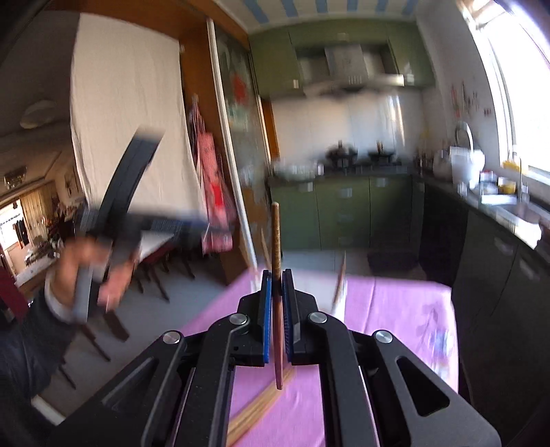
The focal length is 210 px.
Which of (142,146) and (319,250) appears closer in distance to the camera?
(142,146)

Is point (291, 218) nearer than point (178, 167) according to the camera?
No

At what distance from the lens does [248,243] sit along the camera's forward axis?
4.762 ft

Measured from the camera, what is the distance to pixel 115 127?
73.5 cm

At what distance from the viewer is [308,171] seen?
1.823 meters

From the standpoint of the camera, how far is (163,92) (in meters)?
1.021

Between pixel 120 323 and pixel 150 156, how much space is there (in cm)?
176.1

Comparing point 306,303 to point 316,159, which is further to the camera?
point 316,159

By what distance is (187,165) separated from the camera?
1.272 metres

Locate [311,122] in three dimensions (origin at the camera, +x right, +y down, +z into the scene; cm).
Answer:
(40.1, -110.2, 202.3)

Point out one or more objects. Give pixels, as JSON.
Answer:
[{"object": "brown wooden chopstick", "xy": [277, 240]}]

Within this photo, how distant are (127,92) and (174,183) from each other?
652 millimetres

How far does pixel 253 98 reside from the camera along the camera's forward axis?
1.696 metres

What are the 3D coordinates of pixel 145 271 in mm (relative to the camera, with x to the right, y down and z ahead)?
(-1599, 560, 2261)

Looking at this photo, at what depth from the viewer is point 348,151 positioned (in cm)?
172.8

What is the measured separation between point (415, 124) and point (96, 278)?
259.4 centimetres

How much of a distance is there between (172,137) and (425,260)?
200.6 centimetres

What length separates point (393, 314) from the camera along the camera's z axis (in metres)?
0.382
